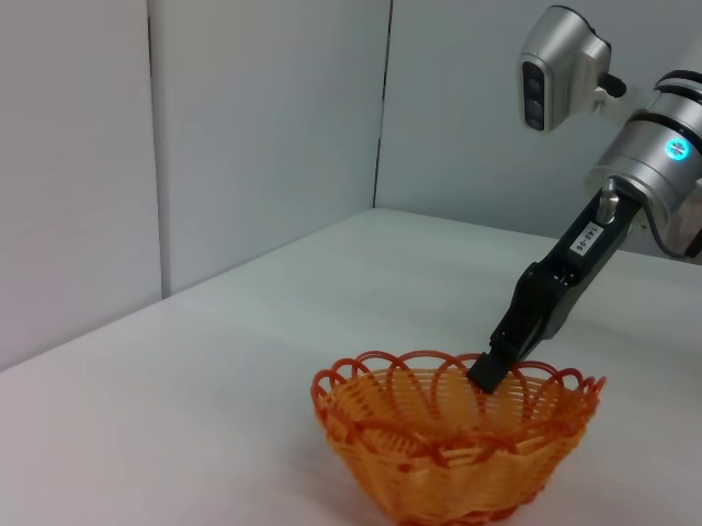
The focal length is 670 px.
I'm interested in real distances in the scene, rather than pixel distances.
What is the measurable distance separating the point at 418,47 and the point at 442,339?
1.406 ft

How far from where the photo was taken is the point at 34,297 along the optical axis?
435 millimetres

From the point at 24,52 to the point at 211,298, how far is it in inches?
9.47

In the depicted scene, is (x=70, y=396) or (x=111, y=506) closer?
(x=111, y=506)

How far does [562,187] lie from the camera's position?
788 millimetres

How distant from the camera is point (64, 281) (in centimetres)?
45.3

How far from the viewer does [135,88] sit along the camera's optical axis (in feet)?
1.53

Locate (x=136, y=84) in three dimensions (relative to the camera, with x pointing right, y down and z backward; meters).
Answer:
(-0.143, -0.126, -0.467)

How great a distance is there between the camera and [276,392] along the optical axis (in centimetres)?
42.4

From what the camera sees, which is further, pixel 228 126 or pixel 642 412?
pixel 228 126

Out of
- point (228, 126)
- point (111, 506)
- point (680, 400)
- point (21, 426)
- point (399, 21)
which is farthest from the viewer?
point (399, 21)

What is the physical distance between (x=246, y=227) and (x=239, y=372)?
211 mm

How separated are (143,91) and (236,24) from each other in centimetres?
11.5

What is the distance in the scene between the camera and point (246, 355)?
0.47m

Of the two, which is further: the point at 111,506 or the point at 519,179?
the point at 519,179

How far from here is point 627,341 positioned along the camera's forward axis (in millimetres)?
530

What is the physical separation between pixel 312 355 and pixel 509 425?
16.3cm

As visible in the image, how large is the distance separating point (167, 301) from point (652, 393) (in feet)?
1.21

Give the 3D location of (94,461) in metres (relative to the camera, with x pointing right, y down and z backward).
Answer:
(-0.129, 0.102, -0.349)

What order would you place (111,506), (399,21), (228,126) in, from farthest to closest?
(399,21) > (228,126) > (111,506)

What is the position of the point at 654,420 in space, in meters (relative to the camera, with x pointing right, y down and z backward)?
(0.194, 0.097, -0.422)

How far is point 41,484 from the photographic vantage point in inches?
12.97

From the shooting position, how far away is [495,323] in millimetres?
547
